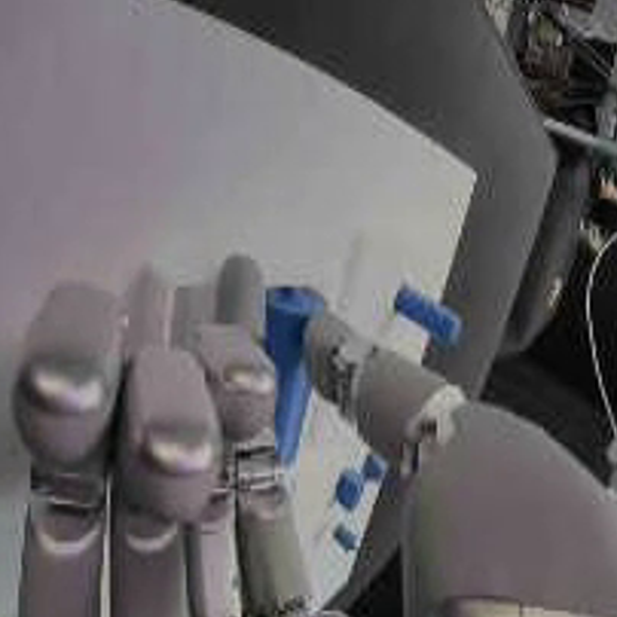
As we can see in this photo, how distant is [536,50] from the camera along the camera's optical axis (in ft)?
3.728

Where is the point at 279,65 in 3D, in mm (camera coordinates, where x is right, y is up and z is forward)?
(-10, 71, 142)

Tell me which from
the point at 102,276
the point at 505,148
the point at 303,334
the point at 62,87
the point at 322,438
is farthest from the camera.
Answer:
the point at 505,148

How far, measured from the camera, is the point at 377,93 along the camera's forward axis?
19.3cm

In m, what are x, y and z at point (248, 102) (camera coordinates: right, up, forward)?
(-0.020, 0.057, 0.137)

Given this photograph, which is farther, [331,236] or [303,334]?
[331,236]

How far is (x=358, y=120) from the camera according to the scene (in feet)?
0.603

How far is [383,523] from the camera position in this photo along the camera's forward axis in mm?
485

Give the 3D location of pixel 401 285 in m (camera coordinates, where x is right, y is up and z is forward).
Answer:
(0.062, 0.013, 0.270)

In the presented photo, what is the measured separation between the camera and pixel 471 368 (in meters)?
0.561

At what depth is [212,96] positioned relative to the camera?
0.125 meters

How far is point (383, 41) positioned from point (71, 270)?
15.7cm

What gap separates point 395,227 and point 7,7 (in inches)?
8.12

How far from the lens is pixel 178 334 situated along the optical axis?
0.143 m

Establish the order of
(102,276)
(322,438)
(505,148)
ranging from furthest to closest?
1. (505,148)
2. (322,438)
3. (102,276)

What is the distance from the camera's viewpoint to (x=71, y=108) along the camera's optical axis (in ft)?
0.308

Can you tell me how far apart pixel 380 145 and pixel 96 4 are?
0.473ft

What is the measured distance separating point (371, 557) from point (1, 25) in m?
0.564

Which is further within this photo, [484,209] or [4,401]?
[484,209]

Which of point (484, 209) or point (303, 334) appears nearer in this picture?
point (303, 334)

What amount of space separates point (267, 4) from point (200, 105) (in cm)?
3.9

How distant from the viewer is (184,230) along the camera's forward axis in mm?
133

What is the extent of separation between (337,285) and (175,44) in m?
0.125
